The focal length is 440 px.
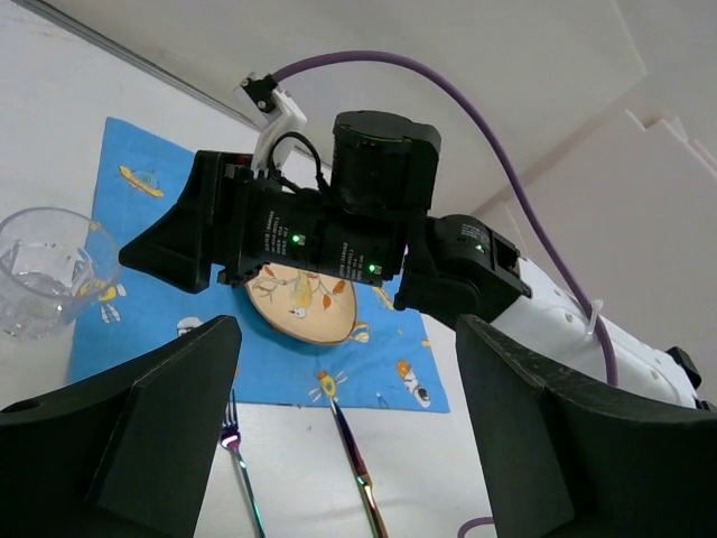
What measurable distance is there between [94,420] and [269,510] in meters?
0.417

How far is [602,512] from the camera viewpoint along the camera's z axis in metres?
0.064

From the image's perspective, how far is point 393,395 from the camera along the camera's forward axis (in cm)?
64.9

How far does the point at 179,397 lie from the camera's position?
0.334 feet

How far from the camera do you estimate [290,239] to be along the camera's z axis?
12.27 inches

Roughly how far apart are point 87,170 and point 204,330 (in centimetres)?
46.3

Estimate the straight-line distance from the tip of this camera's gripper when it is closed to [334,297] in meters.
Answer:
0.511

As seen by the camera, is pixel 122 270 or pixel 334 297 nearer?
pixel 122 270

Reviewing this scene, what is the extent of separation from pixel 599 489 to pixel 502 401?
0.038 meters

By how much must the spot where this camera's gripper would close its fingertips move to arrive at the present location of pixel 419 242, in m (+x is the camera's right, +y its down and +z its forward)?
(0.044, -0.038, 0.140)

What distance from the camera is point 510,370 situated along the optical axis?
9.4 cm

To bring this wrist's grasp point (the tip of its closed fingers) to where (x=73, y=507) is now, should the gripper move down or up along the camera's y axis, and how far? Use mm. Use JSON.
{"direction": "down", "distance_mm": 20}

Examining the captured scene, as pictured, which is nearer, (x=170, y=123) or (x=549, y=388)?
(x=549, y=388)

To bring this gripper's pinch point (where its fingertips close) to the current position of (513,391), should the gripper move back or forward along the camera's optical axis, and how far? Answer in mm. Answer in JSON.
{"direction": "back", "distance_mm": 56}

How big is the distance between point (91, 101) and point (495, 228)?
0.908m

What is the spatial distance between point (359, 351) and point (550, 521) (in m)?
0.569

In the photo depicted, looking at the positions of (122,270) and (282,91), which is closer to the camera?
(282,91)

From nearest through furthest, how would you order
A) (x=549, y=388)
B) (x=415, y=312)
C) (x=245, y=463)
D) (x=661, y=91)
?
(x=549, y=388), (x=245, y=463), (x=415, y=312), (x=661, y=91)

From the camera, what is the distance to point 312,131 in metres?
0.843

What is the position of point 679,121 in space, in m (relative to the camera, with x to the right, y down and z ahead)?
(0.779, -0.376, 1.062)

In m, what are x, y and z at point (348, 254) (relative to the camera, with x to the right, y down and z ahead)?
(-0.009, -0.014, 0.307)

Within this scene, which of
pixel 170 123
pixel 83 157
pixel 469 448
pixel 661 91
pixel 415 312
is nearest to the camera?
pixel 83 157

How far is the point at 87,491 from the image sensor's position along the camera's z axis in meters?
0.068

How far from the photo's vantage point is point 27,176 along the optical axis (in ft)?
1.421

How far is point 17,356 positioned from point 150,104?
15.91 inches

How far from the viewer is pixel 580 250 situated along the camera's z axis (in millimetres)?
955

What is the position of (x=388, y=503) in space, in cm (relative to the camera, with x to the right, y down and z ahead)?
(3.3, 28.1, 53.6)
